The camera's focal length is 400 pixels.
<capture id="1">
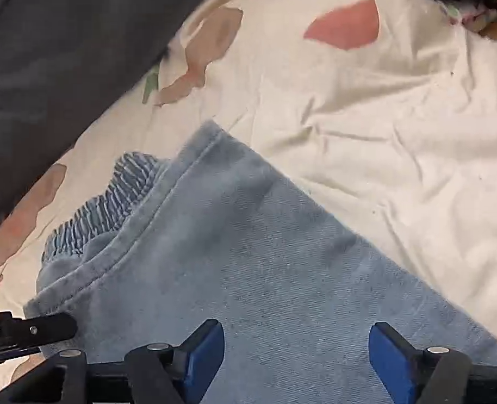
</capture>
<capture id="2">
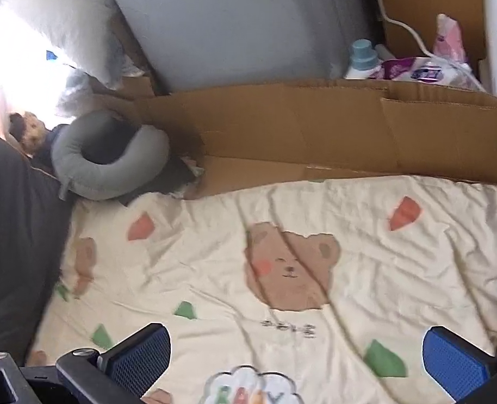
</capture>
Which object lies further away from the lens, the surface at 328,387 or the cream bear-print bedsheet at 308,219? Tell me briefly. the cream bear-print bedsheet at 308,219
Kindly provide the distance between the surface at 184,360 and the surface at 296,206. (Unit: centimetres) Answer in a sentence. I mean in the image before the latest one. I'd say 18.7 centimeters.
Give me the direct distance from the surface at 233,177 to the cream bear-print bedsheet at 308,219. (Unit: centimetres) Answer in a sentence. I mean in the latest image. That's roughly 27.4 centimeters.
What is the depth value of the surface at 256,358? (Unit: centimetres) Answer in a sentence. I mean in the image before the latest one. The depth is 23.9 centimeters.
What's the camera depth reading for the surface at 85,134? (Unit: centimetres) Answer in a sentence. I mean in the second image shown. It's roughly 101.3 centimeters from the lens.
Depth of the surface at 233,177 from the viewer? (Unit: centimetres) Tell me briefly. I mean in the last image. 100.7 centimeters.
